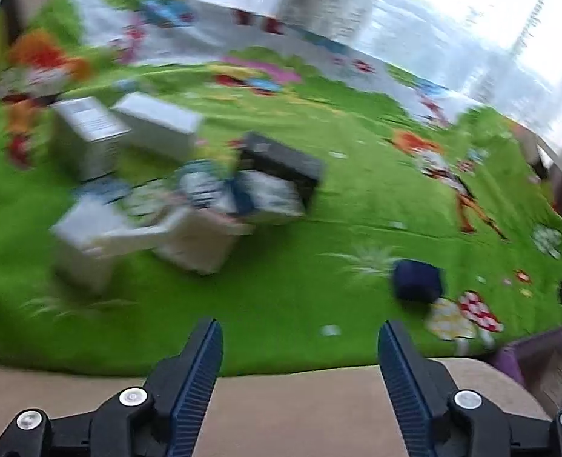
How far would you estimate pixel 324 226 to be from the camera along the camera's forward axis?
1.166 feet

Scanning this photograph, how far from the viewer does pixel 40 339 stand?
18.0cm

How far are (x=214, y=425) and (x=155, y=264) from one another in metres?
0.121

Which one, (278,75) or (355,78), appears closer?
(278,75)

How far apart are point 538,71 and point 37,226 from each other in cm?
105.0

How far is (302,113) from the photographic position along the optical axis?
522 mm

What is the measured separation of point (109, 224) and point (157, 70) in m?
0.338

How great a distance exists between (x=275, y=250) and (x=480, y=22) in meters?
0.756

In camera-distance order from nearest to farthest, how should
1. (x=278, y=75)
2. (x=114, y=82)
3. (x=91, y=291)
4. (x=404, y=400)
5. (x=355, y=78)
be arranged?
(x=404, y=400) < (x=91, y=291) < (x=114, y=82) < (x=278, y=75) < (x=355, y=78)

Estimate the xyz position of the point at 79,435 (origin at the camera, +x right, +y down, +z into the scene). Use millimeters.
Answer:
(-48, 48, 68)

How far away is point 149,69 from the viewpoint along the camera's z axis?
46.5cm

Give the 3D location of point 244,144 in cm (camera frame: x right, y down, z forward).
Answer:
(-3.4, -7.7, 33.6)

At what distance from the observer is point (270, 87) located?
55.4 cm

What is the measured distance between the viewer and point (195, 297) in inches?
9.91

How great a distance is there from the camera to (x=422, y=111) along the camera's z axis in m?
0.698

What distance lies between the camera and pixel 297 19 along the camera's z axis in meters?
0.653

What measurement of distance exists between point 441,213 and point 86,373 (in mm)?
435

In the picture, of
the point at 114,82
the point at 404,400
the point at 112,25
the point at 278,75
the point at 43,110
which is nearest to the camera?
the point at 404,400

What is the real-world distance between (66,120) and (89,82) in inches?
6.45

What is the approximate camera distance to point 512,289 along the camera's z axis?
0.396m

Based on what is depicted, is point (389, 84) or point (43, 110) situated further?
point (389, 84)

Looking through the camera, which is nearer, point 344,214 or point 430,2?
point 344,214

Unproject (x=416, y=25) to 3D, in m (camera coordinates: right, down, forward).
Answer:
(0.287, -0.439, 0.683)
